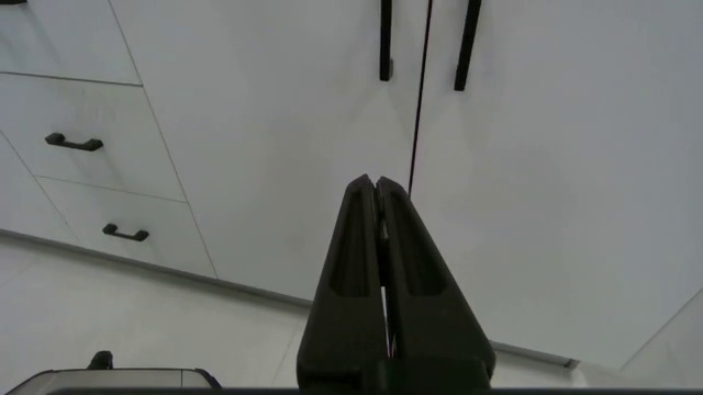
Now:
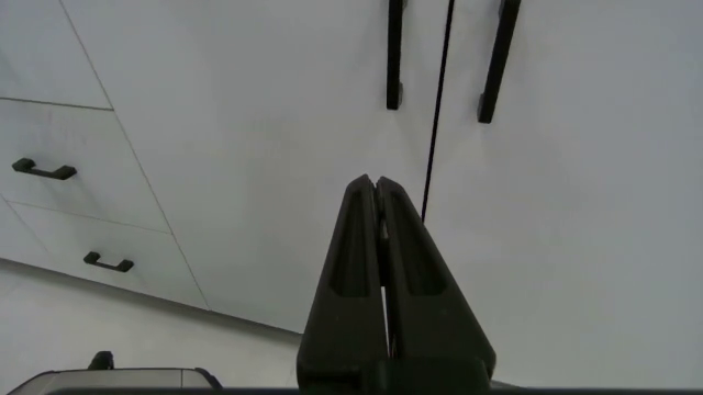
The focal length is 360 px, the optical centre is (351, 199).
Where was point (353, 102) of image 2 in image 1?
[352, 75]
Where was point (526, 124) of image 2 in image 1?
[493, 92]
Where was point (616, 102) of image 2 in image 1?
[563, 72]
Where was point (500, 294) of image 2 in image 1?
[478, 249]
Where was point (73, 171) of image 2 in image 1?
[99, 144]
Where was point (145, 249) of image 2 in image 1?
[161, 219]
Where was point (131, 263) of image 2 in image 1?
[146, 233]
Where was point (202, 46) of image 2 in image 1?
[225, 28]
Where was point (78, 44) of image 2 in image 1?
[116, 26]
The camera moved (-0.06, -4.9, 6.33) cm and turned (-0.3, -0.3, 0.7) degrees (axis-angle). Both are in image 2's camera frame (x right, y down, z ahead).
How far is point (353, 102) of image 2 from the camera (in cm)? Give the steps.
In image 1: (352, 75)
Lens distortion: small
With the camera's turn undone = (352, 75) rotated by (0.3, 0.3, -0.7) degrees = (352, 73)
Shift in y = 73 - 102 = -29 px
Pixels from centre = 73 - 199 = -126 px
Depth = (focal length * move down - pixels from centre * move ahead) / shift = (360 * (-4.9) - (-126) * 6.33) / (-29) = (-1764 - (-797.58)) / (-29) = -966.42 / (-29) = 33.3 cm
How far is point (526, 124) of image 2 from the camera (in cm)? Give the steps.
In image 1: (493, 92)
Lens distortion: small
With the camera's turn undone = (493, 92) rotated by (0.3, 0.3, -0.7) degrees = (494, 88)
Shift in y = 88 - 124 = -36 px
Pixels from centre = 88 - 199 = -111 px
Depth = (focal length * move down - pixels from centre * move ahead) / shift = (360 * (-4.9) - (-111) * 6.33) / (-36) = (-1764 - (-702.63)) / (-36) = -1061.37 / (-36) = 29.5 cm
